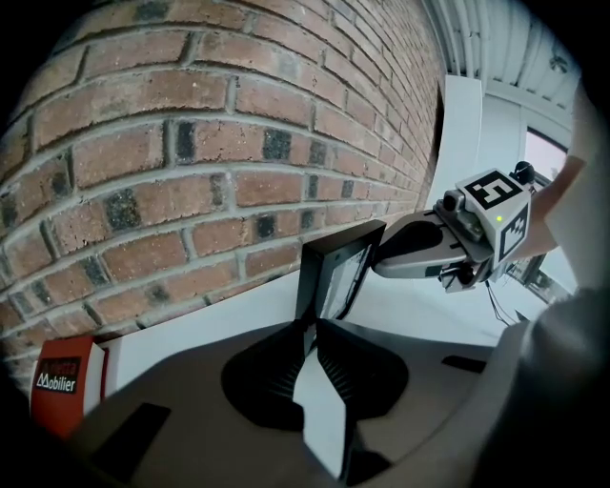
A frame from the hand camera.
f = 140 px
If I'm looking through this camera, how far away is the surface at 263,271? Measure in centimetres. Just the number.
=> 25.0
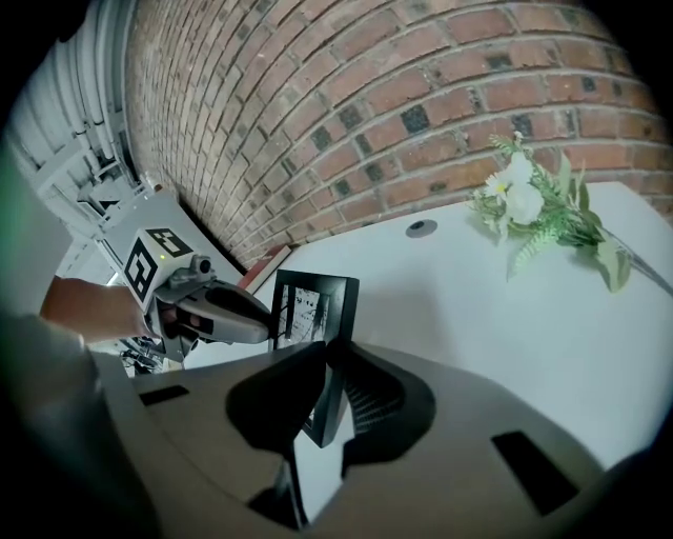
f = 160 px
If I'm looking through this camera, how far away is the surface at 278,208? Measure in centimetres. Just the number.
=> 49.7
